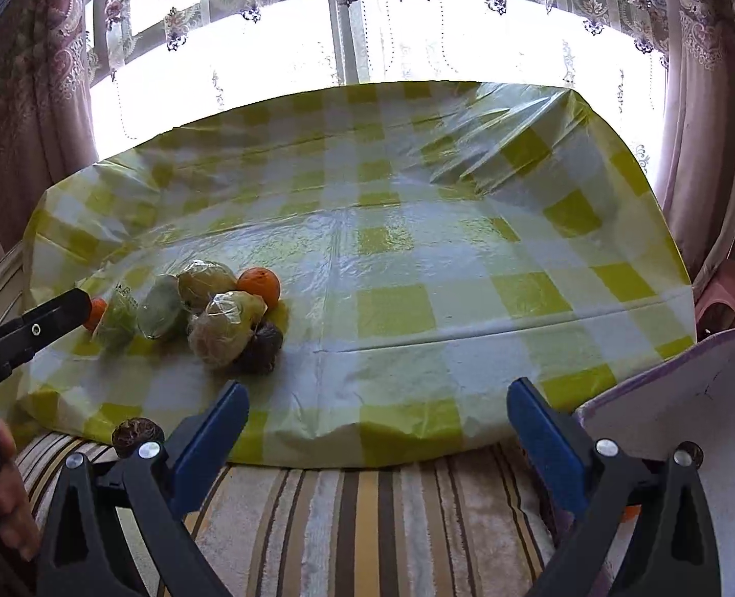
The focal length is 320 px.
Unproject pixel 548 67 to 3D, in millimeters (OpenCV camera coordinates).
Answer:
(460, -597, 545)

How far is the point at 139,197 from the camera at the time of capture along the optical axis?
0.503 meters

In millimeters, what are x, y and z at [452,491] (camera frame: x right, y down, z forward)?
(45, 105, 143)

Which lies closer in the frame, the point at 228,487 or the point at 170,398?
the point at 228,487

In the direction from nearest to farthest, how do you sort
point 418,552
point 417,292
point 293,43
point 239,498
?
point 418,552 < point 239,498 < point 417,292 < point 293,43

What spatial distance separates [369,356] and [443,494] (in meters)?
0.102

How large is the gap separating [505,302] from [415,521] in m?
0.173

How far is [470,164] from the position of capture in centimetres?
41.2

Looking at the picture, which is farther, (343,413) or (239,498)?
(343,413)

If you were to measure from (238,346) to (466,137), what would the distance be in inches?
17.73

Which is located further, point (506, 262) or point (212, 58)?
point (212, 58)

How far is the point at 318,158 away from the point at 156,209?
34.7 cm

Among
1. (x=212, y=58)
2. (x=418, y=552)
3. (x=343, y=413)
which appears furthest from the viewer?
(x=212, y=58)

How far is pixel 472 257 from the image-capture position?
0.284 meters

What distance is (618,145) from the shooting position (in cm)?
24.8

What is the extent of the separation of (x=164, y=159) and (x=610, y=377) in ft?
2.688

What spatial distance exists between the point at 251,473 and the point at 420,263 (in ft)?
0.722

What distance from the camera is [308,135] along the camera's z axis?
0.559m

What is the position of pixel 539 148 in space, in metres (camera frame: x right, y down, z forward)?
(0.222, -0.195, 0.333)

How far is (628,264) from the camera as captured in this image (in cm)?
24.6

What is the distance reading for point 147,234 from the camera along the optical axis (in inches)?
17.82

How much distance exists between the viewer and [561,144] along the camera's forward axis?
12.13 inches

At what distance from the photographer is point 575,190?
30.2cm
